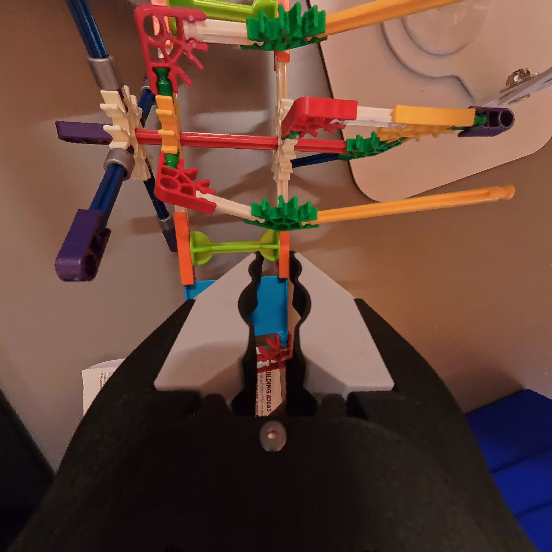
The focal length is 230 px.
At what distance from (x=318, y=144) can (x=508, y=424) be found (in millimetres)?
282

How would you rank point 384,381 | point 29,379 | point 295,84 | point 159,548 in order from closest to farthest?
point 159,548
point 384,381
point 295,84
point 29,379

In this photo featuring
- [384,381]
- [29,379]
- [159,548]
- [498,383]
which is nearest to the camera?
[159,548]

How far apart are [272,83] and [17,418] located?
0.325 metres

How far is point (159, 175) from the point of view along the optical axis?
9.2cm

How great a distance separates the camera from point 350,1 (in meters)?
0.153

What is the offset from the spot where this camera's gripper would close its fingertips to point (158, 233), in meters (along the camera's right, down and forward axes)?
(-0.088, -0.017, 0.020)

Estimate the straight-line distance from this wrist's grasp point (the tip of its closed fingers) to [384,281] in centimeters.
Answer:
10.2

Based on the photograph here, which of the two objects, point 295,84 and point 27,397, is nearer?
point 295,84

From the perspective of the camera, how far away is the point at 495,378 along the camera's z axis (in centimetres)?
22.3

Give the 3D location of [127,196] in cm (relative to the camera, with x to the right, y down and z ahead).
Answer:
(-10.6, -5.7, 16.6)

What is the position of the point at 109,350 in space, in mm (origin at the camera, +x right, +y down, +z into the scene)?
(-133, 60, 185)

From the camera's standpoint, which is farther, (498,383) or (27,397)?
(498,383)

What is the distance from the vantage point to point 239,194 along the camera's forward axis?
0.173 metres

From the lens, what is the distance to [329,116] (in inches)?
3.36

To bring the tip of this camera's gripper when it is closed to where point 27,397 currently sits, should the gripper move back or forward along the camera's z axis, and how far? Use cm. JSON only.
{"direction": "forward", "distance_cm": 3.3}

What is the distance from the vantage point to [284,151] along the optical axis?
111 millimetres

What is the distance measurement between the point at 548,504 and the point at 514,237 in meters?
0.189

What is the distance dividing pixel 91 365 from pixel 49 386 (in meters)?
0.037

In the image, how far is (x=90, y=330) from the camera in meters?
0.181

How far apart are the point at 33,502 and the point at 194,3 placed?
35.0cm

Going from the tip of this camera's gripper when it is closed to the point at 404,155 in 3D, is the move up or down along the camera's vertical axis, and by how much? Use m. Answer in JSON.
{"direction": "up", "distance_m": 0.076}

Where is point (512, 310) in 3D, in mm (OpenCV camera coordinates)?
(215, 31, 211)

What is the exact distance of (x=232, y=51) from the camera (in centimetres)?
15.5

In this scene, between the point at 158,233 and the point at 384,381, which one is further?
the point at 158,233

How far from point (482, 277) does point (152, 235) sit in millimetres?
276

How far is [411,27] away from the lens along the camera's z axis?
152mm
